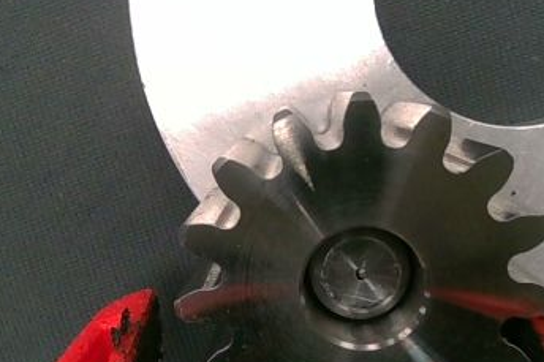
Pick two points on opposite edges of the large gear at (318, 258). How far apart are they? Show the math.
True span ≈ 4.3 cm
Opposite edges: (196, 209), (498, 330)
Span in pixels = √((498 - 196)² + (330 - 209)²) = 325 px
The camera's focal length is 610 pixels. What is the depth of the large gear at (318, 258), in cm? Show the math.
Distance from the camera = focal length · true span / span in pixels = 610 · 4.3 / 325 = 8.1 cm
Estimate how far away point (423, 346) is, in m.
0.080
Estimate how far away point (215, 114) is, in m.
0.110
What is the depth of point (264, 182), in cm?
7.6
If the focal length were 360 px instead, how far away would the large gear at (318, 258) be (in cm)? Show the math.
Distance from the camera = focal length · true span / span in pixels = 360 · 4.3 / 325 = 4.8 cm
